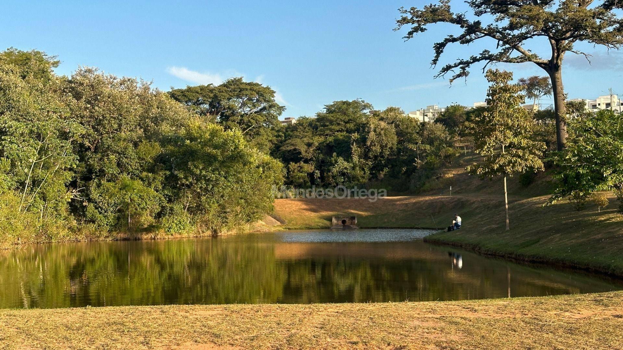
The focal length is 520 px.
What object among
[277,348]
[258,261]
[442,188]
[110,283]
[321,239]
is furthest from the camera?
[442,188]

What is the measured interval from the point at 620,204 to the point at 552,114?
147 ft

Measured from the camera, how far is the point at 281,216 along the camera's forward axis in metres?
57.7

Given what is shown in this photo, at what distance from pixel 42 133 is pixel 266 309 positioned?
91.1 ft

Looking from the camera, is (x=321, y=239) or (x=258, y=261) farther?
(x=321, y=239)

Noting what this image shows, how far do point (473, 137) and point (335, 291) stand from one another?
20390 mm

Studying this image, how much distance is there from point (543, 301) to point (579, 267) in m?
9.85

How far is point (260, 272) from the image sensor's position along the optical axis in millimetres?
22312

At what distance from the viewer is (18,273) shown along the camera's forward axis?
2173 cm

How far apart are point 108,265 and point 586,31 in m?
32.1

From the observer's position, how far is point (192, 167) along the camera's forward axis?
136ft

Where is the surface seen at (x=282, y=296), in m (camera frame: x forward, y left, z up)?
(16.50, 0.91, -3.81)

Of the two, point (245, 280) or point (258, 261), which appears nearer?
point (245, 280)

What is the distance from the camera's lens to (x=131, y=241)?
40.2m

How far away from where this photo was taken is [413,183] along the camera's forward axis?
71.5 metres

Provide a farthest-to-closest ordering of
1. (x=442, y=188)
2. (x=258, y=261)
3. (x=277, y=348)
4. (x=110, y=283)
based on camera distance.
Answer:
1. (x=442, y=188)
2. (x=258, y=261)
3. (x=110, y=283)
4. (x=277, y=348)

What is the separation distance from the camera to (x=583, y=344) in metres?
8.73

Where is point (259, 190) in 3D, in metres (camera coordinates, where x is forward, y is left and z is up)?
(49.16, 4.88, -1.41)

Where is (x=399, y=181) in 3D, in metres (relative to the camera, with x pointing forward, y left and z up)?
(75.56, -12.64, -1.00)

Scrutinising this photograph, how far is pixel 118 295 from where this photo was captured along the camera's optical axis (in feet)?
55.2

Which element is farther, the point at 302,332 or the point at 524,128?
the point at 524,128

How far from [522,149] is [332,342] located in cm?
2668

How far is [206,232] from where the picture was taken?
45688mm
